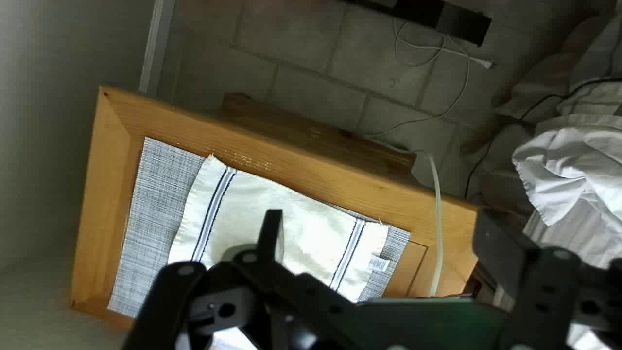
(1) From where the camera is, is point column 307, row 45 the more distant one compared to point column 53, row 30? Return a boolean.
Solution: true
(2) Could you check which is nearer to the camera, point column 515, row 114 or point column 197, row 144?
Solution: point column 197, row 144
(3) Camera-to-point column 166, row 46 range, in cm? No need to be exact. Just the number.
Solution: 117
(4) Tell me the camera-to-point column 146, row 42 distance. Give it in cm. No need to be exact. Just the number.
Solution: 106
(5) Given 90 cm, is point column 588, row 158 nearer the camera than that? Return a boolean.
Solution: true
